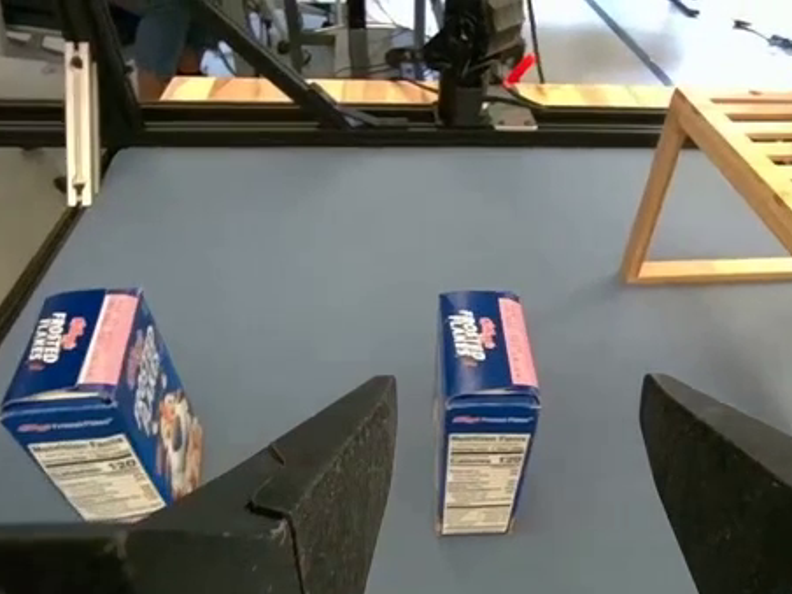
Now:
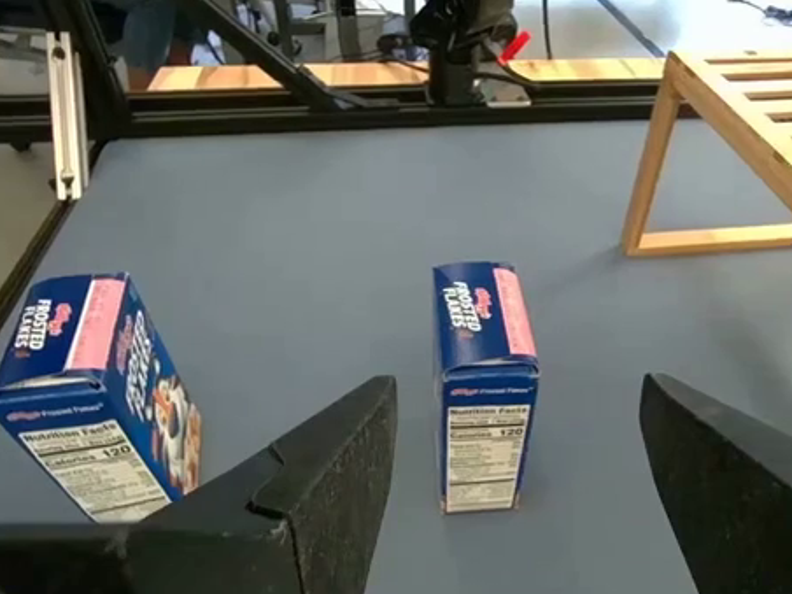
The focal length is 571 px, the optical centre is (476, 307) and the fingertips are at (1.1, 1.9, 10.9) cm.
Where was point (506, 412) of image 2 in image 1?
[505, 441]
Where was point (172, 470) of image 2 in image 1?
[174, 483]
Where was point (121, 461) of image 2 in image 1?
[126, 474]
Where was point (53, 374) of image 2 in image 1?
[66, 388]
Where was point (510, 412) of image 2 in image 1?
[510, 440]
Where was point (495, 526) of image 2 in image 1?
[490, 549]
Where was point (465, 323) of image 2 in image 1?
[469, 351]
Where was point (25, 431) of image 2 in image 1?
[34, 443]
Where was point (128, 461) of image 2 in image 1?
[133, 475]
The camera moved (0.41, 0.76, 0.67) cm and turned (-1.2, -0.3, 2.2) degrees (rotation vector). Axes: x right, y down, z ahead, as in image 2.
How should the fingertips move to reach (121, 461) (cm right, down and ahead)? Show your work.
In image 1: (126, 474)
Lens distortion: small
With the camera's turn undone = (126, 474) rotated by (1.2, 0.3, -2.2) degrees = (139, 474)
Disparity in x = 139 − 121 = 18 px
Pixels from centre = 139 − 476 = -337 px
Depth = (focal length × move right − pixels from centre × move ahead) ÷ disparity = (571 × 0.41 − (-337) × 0.67) ÷ 18 = (234.11 − (-225.79)) ÷ 18 = 459.9 ÷ 18 = 25.5 cm
Right of the camera ≈ -16.0 cm
Down from the camera ≈ 7.0 cm
From the fingertips = (right, down, depth) − fingertips = (-16.0, 7.0, 25.5) − (1.1, 1.9, 10.9) = (-17.1, 5.1, 14.6) cm
Between the fingers? no
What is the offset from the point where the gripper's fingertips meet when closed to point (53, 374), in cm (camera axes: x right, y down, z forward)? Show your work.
In image 1: (66, 388)
Lens distortion: small
With the camera's turn undone = (66, 388) rotated by (1.2, 0.3, -2.2) degrees = (75, 391)
Disparity in x = 75 − 53 = 22 px
Pixels from centre = 75 − 476 = -401 px
Depth = (focal length × move right − pixels from centre × move ahead) ÷ disparity = (571 × 0.41 − (-401) × 0.67) ÷ 22 = (234.11 − (-268.67)) ÷ 22 = 502.78 ÷ 22 = 22.9 cm
Right of the camera ≈ -17.2 cm
Down from the camera ≈ 2.7 cm
From the fingertips = (right, down, depth) − fingertips = (-17.2, 2.7, 22.9) − (1.1, 1.9, 10.9) = (-18.3, 0.8, 12.0) cm
Between the fingers? no
